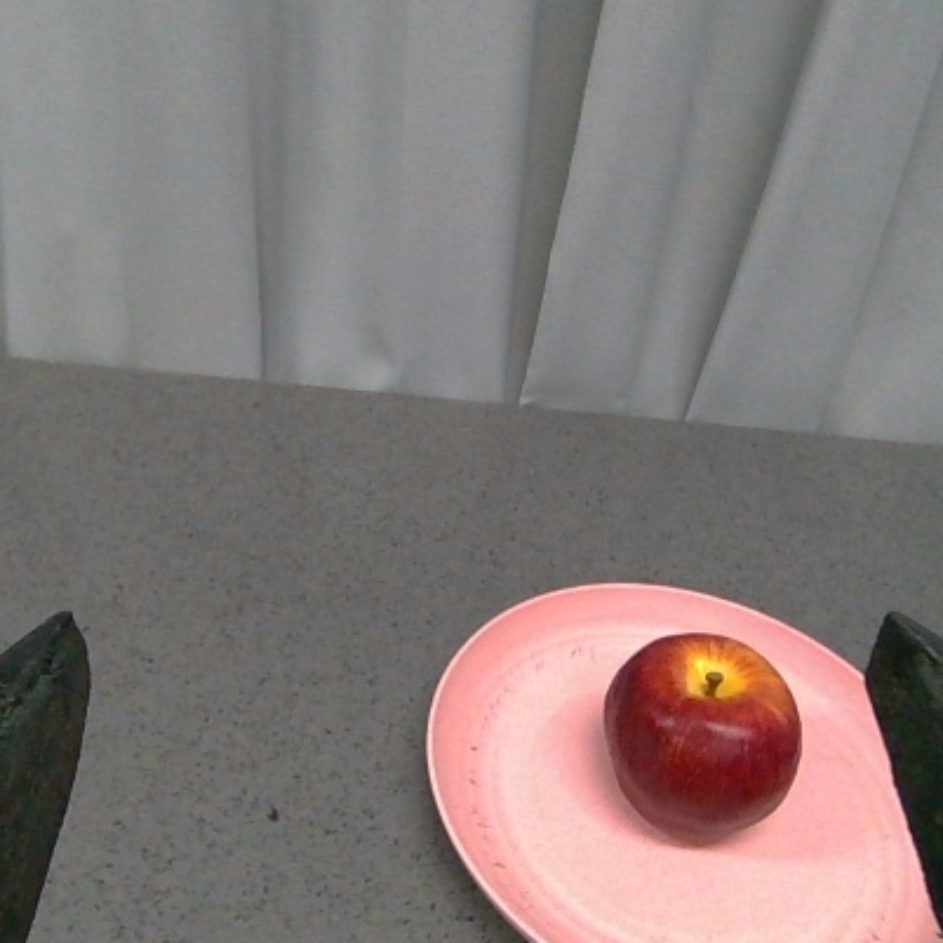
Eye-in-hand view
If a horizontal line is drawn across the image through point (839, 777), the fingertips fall above it.
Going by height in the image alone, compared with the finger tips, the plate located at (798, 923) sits lower.
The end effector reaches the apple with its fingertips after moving 11.5 cm right, 19.9 cm down and 19.3 cm forward.
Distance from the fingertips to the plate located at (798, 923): 35.0 cm.
